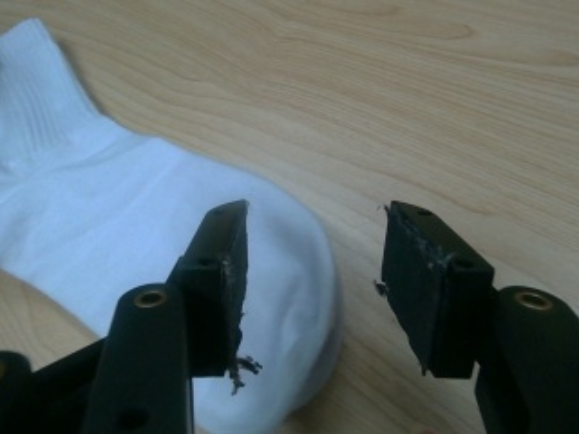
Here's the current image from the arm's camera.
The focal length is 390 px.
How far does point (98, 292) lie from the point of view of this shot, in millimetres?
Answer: That's 152 mm.
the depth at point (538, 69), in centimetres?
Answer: Approximately 18.3 cm.
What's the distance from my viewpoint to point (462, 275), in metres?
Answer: 0.070 m from the camera.
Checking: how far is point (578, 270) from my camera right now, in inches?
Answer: About 5.5 in.
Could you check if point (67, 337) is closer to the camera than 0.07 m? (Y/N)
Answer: N
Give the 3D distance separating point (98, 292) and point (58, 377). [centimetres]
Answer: Somewhere around 9.9 cm.
